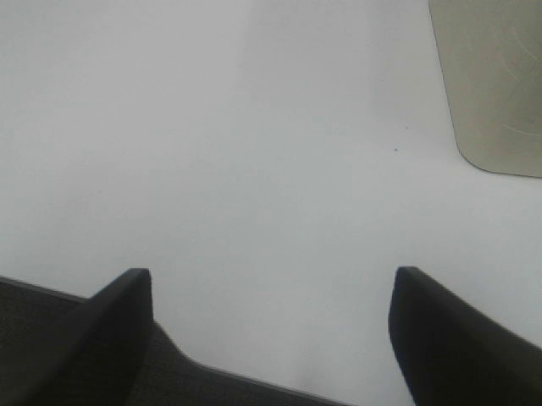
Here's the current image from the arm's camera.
1. In this picture, how far from the camera is the beige box near (495, 85), in inches?
Somewhere near 14.1 inches.
2. How far does the beige box near (495, 85) sit from the point at (33, 74), in inches?
approx 17.2 inches
3. Which is closest to the camera between the point at (494, 309) and the point at (536, 358)?
the point at (536, 358)
4. In this image, which is closer: the point at (2, 317) or the point at (281, 24)?
It's the point at (2, 317).
